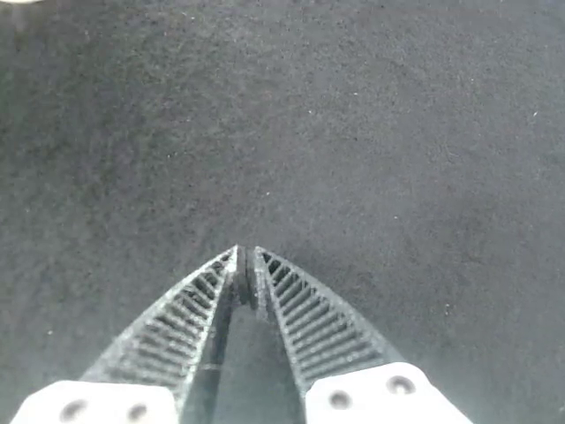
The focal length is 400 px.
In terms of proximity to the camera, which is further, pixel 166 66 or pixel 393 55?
pixel 393 55

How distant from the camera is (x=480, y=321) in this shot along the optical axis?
0.171 meters

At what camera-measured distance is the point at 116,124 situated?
157 millimetres

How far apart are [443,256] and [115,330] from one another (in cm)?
13.4

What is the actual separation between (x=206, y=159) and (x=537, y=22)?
193 mm

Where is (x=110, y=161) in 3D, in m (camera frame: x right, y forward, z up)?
(-0.064, 0.154, 0.017)

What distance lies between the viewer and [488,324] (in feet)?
0.562

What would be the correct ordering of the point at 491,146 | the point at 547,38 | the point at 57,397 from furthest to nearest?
the point at 547,38
the point at 491,146
the point at 57,397

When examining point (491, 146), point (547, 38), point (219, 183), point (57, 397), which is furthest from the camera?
point (547, 38)

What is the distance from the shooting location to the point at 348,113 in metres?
0.179

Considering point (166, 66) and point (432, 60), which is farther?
point (432, 60)

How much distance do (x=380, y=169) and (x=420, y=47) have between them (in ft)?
0.221

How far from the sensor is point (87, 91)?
15.8 cm

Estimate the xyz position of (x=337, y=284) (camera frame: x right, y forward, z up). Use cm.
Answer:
(2.4, 16.1, -3.2)

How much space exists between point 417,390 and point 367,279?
8.9cm

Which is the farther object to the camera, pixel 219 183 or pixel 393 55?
pixel 393 55

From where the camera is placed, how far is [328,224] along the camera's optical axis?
0.545ft

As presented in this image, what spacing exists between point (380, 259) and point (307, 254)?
1.23 inches

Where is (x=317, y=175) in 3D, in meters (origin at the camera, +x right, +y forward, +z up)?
(0.017, 0.170, 0.013)

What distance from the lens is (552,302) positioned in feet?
0.590

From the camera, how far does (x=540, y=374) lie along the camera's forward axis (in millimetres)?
171

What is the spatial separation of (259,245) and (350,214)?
0.135 ft

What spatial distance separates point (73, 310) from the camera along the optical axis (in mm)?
141
